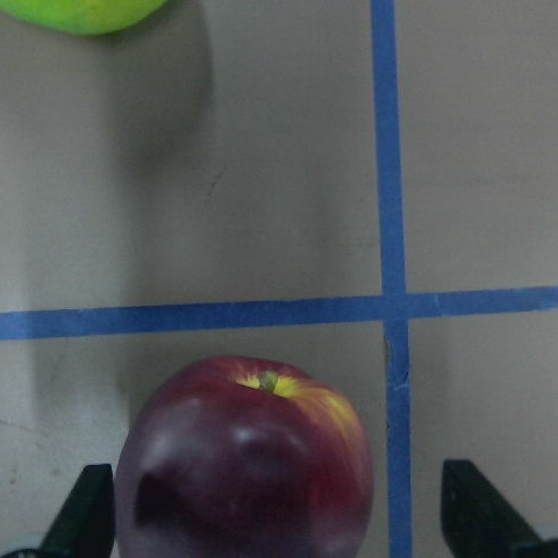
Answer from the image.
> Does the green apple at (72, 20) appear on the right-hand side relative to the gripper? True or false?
False
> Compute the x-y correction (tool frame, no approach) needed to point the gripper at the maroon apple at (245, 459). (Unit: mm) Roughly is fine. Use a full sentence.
To line the gripper up with the maroon apple at (245, 459), it should move 9 mm left and 14 mm up.
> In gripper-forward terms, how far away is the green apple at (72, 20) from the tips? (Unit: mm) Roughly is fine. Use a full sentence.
In the gripper's forward direction, the gap from the tips to the green apple at (72, 20) measures 12 mm.
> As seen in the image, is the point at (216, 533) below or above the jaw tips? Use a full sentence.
In the image, the point at (216, 533) is below the jaw tips.
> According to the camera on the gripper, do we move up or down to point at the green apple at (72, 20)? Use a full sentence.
In the wrist camera image, pointing straight at the green apple at (72, 20) requires the gripper to move up.
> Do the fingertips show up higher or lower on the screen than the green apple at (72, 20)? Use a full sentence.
The fingertips are lower in the image.
